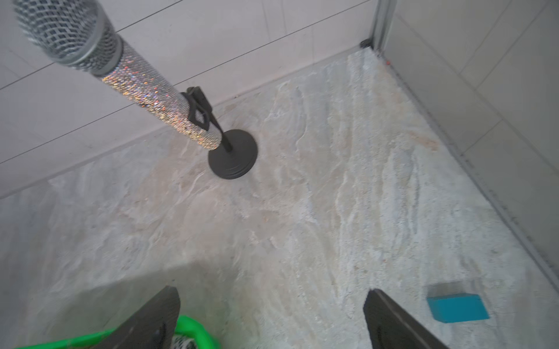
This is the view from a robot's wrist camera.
The spot at pixel (398, 225) and the spot at pixel (94, 311): which of them is farther from the lens? Answer in a sentence.
Between the spot at pixel (398, 225) and the spot at pixel (94, 311), the greater distance from the camera belongs to the spot at pixel (94, 311).

How far is the spot at pixel (174, 204) located from the spot at pixel (89, 205)? Answer in a sentence.
The 3D distance between the spot at pixel (174, 204) and the spot at pixel (89, 205) comes to 9.9 inches.

Depth reading at the spot at pixel (174, 204)? Answer in a sentence.
In camera coordinates, the spot at pixel (174, 204) has a depth of 17.0 inches.

What's the distance from my viewpoint to the spot at pixel (355, 119)? Answer in a sentence.
The depth at the spot at pixel (355, 119) is 16.0 inches.

Is the spot at pixel (212, 32) nearer than 33 inches to the camera or not? Yes or no?
yes

